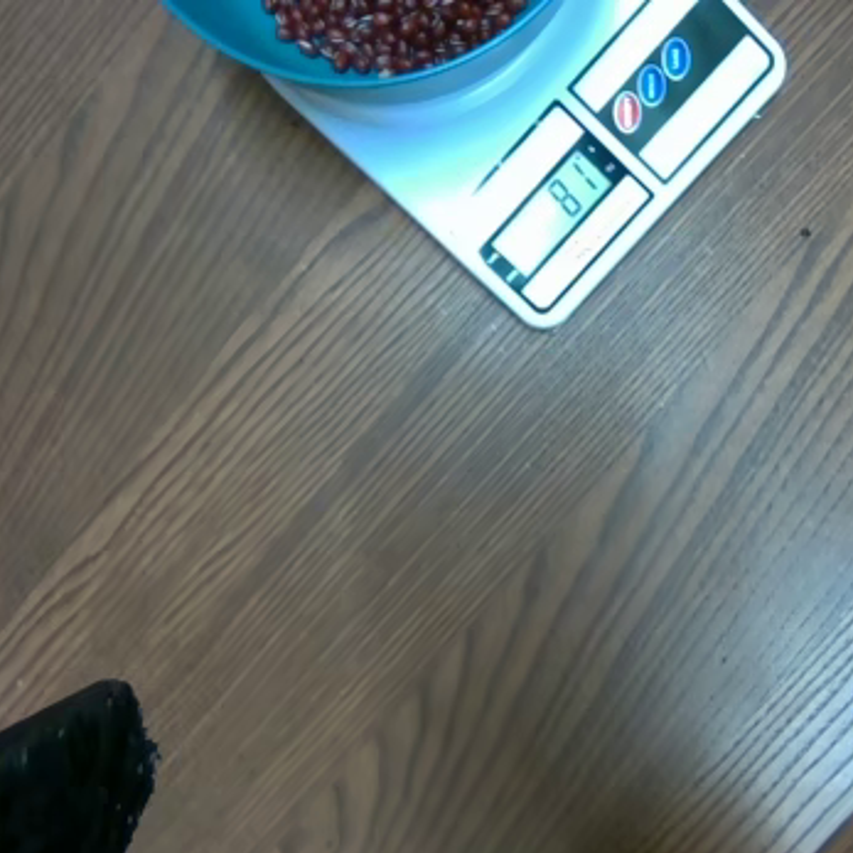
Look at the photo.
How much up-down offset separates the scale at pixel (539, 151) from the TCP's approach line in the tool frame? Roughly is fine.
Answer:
up 36 mm
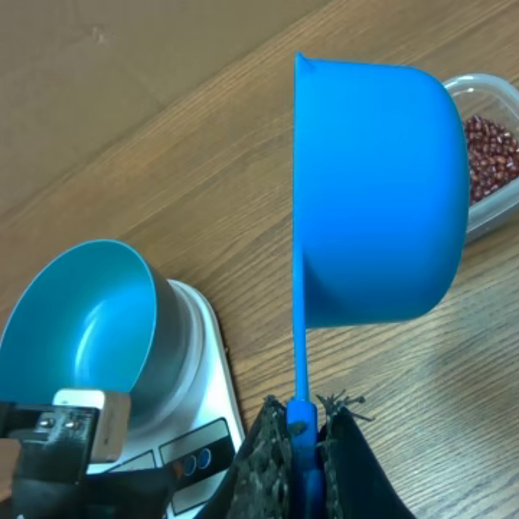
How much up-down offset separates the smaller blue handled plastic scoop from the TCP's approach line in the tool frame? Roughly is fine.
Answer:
up 45 mm
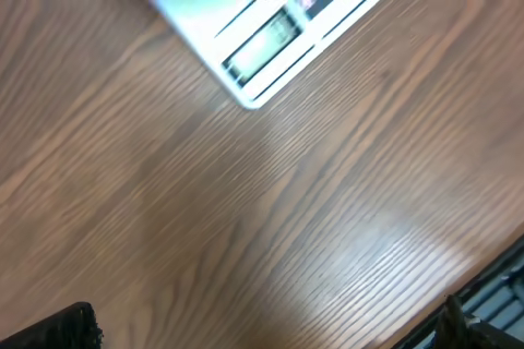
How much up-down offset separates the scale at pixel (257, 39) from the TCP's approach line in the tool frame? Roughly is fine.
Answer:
up 61 mm
